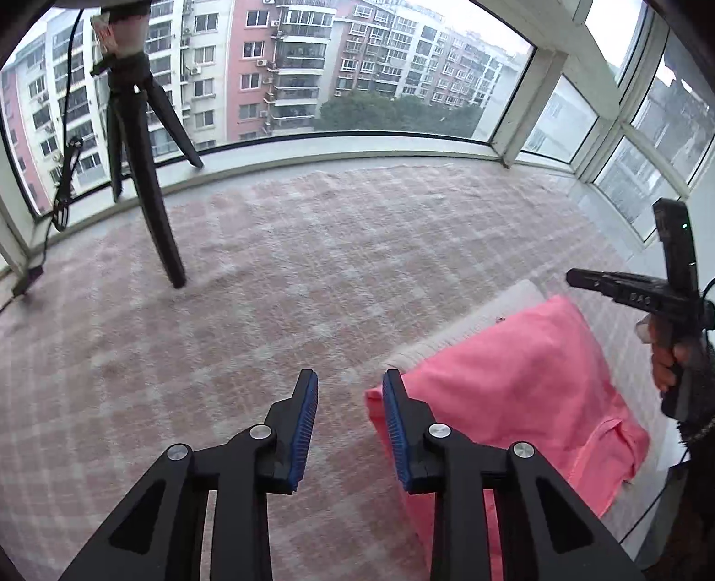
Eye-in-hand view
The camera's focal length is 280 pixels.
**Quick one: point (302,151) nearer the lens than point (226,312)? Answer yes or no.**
No.

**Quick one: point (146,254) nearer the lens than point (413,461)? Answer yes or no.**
No.

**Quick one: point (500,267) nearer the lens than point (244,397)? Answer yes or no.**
No.

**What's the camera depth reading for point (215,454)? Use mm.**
64

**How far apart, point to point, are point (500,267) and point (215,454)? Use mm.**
346

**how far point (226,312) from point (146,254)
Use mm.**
109

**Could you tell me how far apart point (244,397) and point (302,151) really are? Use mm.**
303

